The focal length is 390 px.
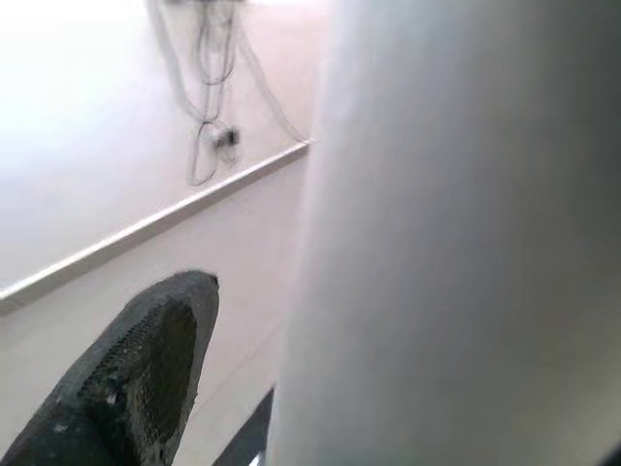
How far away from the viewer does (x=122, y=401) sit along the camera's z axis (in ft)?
0.201

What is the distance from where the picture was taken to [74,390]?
0.061 metres

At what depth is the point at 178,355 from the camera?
7.8cm

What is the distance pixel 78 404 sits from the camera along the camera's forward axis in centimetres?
6.0

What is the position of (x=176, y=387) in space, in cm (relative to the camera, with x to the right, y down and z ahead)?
(-2.7, 3.1, 7.7)

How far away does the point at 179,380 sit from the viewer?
7.9 centimetres

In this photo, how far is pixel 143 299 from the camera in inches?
3.11

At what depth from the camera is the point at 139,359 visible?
2.61 inches

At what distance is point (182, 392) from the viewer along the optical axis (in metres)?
0.080

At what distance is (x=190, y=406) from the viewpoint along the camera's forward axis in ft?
0.288
